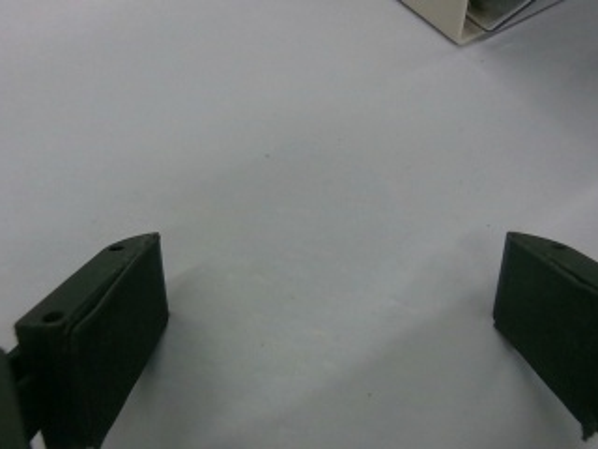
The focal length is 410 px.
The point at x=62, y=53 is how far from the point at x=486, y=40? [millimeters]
176
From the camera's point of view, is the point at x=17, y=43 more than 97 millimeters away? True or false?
true
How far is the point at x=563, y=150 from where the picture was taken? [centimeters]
14.3
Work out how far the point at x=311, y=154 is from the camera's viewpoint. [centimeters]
14.0
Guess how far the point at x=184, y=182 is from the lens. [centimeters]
13.4
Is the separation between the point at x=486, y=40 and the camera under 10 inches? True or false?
true
